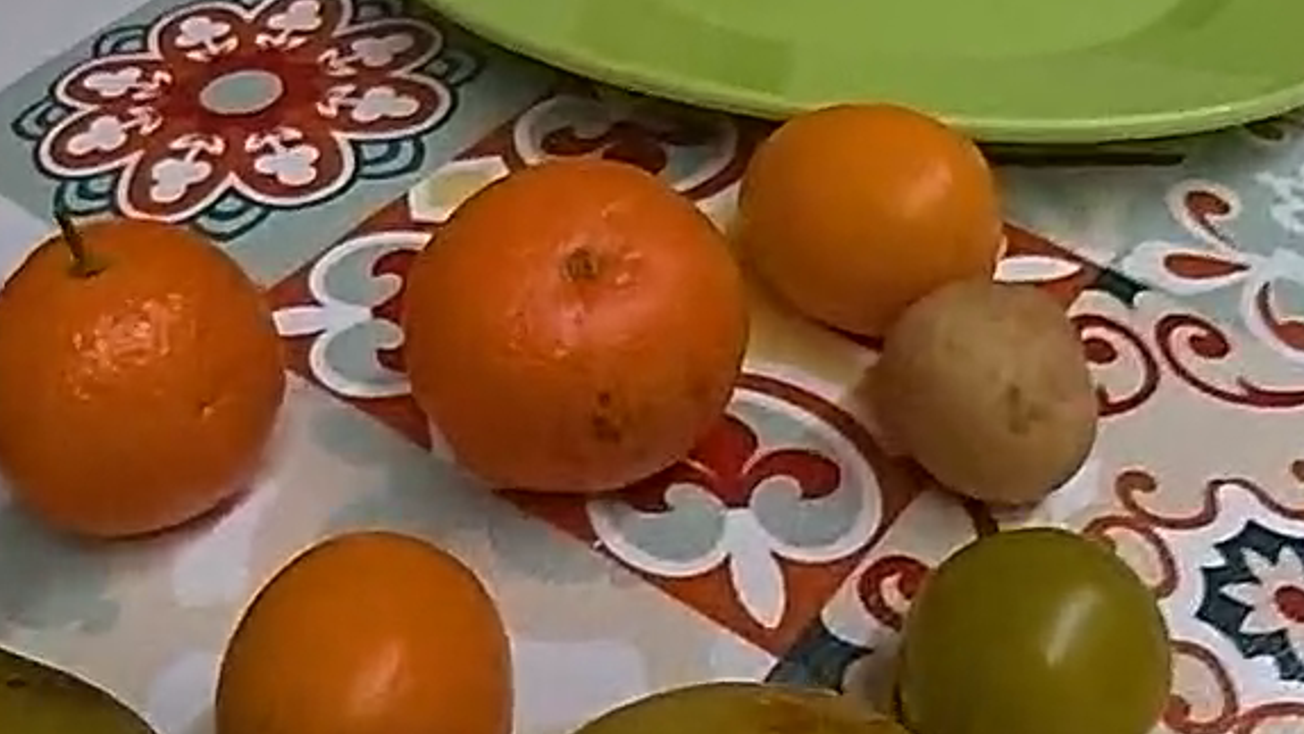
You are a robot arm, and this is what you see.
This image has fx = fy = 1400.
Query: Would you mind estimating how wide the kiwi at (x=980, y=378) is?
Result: 2.8cm
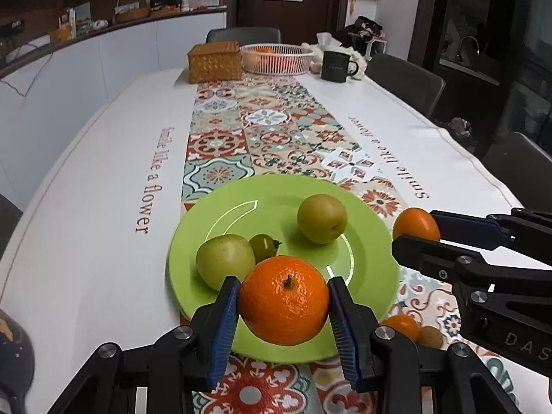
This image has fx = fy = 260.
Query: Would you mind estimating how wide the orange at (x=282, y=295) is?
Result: 3.6cm
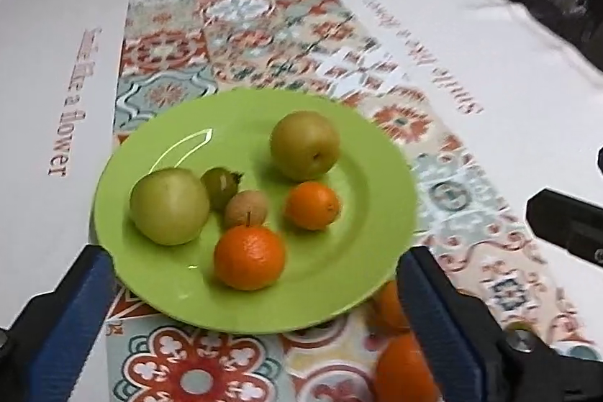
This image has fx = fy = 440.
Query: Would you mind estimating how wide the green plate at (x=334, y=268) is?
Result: 21.2cm
